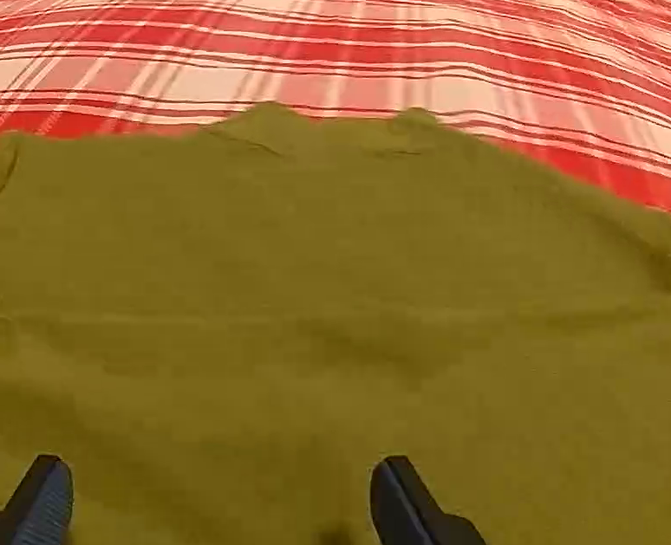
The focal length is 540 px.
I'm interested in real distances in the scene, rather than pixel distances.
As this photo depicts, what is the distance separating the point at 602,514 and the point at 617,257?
0.393ft

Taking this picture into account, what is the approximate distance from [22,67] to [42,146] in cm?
13.6

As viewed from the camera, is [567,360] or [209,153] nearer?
[567,360]

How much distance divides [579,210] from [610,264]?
0.031m

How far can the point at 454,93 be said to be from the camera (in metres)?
0.323

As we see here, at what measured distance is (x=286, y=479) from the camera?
14.5 centimetres

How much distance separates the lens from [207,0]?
16.71 inches

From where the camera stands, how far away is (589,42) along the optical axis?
44.7cm

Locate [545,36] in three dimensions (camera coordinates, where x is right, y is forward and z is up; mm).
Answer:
(202, 431, 215)

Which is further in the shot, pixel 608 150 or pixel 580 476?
pixel 608 150

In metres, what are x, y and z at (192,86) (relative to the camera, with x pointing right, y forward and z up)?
(-0.086, 0.317, 0.120)

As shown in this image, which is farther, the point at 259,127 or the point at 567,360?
the point at 259,127

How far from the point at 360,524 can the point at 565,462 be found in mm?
71

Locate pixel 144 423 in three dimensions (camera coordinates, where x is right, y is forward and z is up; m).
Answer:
(-0.058, 0.151, -0.046)

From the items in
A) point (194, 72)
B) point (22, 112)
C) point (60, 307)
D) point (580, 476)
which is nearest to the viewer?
point (580, 476)

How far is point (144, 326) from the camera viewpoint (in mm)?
177

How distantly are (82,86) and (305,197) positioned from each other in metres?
0.190

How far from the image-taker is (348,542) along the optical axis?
0.439 feet

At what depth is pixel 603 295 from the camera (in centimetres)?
20.5

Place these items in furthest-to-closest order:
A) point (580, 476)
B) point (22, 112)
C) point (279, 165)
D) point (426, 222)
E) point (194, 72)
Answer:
point (194, 72)
point (22, 112)
point (279, 165)
point (426, 222)
point (580, 476)

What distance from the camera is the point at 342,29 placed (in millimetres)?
396

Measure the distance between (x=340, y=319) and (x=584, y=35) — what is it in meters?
0.457

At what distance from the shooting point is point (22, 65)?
32.6 centimetres
